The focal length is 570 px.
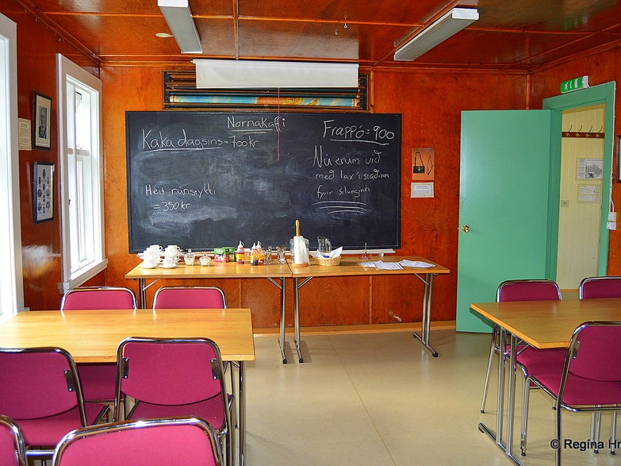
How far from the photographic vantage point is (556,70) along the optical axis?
5.49m

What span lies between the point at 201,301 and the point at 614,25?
356cm

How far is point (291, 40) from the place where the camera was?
4554mm

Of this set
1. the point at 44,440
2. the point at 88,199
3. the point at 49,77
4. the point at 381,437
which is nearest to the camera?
the point at 44,440

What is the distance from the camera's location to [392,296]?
19.1ft

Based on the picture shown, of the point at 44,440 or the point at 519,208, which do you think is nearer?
the point at 44,440

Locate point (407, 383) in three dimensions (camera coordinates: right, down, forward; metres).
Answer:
(0.73, 1.14, 4.27)

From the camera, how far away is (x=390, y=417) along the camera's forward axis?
3.67 m

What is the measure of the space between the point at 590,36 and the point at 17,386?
4.58 m

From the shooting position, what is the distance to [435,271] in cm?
480

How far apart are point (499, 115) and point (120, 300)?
3898mm

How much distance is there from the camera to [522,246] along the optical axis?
5.52 m

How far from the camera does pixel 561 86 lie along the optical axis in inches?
208

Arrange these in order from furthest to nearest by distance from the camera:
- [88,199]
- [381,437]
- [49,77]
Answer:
1. [88,199]
2. [49,77]
3. [381,437]

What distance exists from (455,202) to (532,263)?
0.96m

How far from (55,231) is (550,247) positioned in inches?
176

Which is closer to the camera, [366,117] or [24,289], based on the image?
[24,289]

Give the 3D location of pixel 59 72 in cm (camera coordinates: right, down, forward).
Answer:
(-186, -119, 419)

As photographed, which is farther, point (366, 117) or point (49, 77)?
point (366, 117)

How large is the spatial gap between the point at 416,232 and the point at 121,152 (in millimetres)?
3019

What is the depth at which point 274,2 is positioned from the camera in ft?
11.7

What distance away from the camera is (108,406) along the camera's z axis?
2726 mm

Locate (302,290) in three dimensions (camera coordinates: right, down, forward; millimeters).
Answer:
(-80, 576, 5707)
